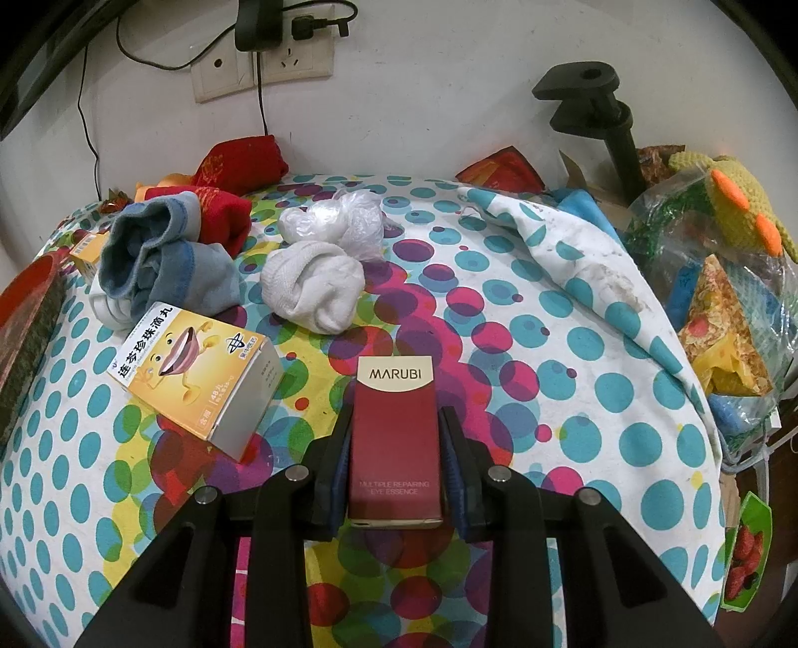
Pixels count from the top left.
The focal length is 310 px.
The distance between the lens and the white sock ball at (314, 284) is 0.145 meters.
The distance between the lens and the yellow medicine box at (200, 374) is 0.107 meters.
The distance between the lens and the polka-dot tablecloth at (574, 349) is 0.158 meters.
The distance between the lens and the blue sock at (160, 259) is 0.120 meters.
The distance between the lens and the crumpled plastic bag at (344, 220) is 0.176 meters.
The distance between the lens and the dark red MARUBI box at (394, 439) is 0.089 meters.
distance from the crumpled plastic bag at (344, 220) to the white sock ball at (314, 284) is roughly 0.057 meters
